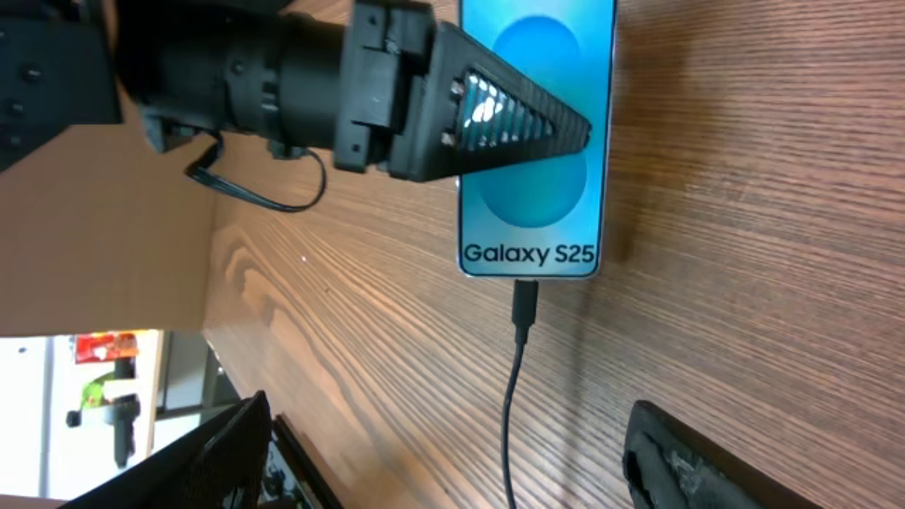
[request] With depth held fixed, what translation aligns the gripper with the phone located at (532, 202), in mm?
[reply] Adjust 38 mm to the right and 4 mm up.
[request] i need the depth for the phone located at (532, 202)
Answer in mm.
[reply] Depth: 213 mm.
